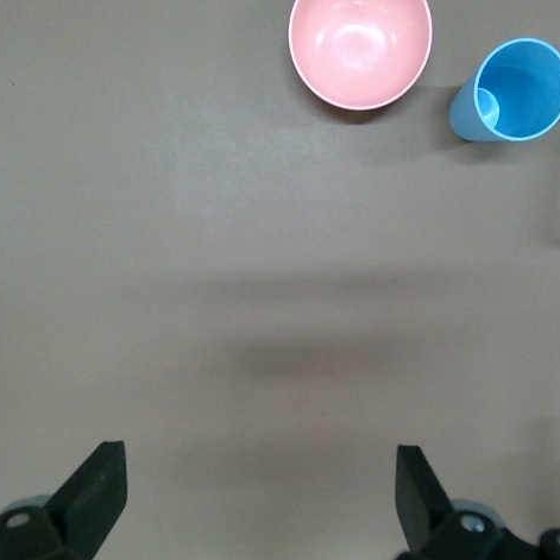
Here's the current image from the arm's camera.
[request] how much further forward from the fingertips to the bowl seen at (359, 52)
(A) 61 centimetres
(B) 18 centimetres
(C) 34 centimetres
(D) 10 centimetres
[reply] C
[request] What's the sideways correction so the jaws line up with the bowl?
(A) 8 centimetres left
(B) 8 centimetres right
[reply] B
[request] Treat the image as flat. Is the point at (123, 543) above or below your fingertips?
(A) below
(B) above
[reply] A
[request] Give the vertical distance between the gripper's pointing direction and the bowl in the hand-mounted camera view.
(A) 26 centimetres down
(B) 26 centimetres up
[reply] B
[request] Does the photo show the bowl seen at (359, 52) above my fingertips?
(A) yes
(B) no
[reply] A
